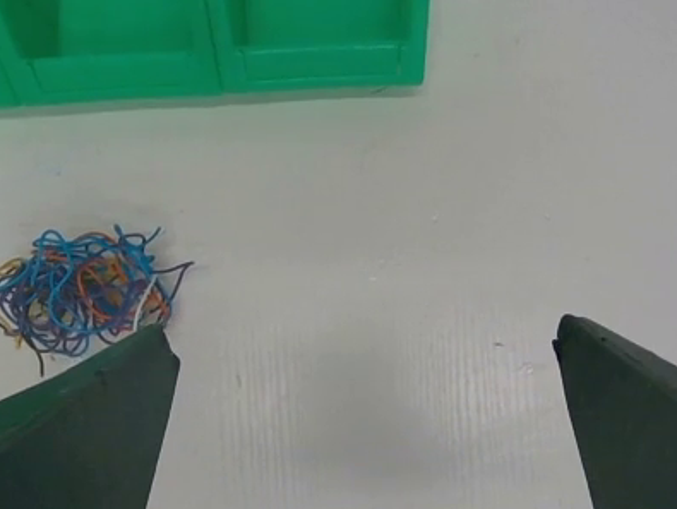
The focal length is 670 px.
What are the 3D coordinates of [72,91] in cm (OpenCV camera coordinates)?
(-15.6, -9.6, 40.0)

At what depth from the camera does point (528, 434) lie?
0.39 meters

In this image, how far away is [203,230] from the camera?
41.3 cm

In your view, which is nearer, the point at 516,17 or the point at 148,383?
the point at 148,383

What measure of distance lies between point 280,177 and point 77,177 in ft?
0.41

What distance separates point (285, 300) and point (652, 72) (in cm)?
27.7

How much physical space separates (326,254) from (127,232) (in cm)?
12.3

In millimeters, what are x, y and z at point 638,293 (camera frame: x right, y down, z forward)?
(183, 24, 398)

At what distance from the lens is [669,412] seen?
9.2 cm

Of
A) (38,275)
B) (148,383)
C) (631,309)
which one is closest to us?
(148,383)

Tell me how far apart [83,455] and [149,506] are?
312 millimetres

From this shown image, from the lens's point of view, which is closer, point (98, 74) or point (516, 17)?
point (98, 74)

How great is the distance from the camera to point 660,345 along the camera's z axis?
393 millimetres

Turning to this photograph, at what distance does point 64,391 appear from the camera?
104mm

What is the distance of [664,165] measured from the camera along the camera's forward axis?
0.41 meters

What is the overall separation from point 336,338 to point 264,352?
43 mm

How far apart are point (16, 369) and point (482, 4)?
36.8 cm

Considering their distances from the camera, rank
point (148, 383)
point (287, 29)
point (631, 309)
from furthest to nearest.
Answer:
point (287, 29) > point (631, 309) > point (148, 383)

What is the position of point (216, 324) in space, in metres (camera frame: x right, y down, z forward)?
(-0.072, 0.042, 0.403)

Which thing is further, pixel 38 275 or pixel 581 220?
pixel 581 220

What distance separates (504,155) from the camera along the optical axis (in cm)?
41.5

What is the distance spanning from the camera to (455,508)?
0.38m

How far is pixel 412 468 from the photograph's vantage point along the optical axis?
0.39 m
